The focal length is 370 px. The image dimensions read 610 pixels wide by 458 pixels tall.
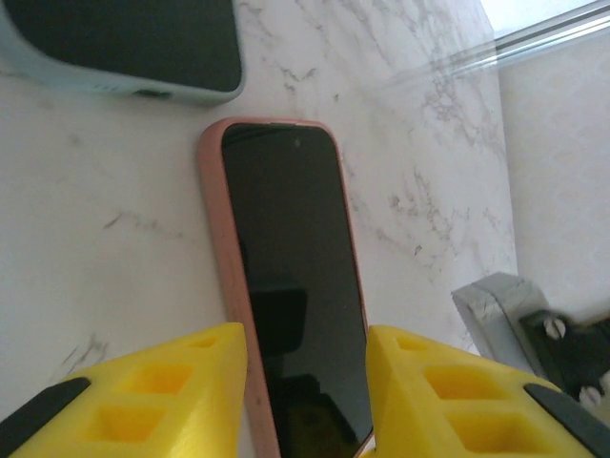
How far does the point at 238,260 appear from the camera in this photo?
125 millimetres

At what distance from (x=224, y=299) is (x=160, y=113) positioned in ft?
0.211

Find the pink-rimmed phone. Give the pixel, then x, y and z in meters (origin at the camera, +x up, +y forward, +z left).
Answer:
[286, 267], at (-0.015, 0.144, 0.007)

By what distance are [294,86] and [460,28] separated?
38.1 cm

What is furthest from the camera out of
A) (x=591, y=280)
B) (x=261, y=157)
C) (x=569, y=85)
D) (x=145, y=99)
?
(x=569, y=85)

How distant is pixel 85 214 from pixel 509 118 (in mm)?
727

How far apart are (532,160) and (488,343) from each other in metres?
0.623

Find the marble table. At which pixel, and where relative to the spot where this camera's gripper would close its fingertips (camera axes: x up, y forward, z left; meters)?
(95,210), offset (0.034, 0.003, 0.056)

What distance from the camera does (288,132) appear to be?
14.8 cm

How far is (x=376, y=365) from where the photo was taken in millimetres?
82

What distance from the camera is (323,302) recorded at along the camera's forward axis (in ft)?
0.526

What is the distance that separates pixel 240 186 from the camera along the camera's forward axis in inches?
5.03

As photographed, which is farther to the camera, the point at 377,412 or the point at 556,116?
the point at 556,116

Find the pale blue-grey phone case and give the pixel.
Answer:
(124, 57)

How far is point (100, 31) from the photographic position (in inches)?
3.69

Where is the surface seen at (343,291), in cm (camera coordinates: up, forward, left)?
(-3.0, 17.4, -1.9)

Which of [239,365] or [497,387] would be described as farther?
[239,365]

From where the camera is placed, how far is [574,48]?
0.609 meters

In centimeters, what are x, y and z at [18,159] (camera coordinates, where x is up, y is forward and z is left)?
(1.6, 8.6, 6.6)

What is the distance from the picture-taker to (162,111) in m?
0.117
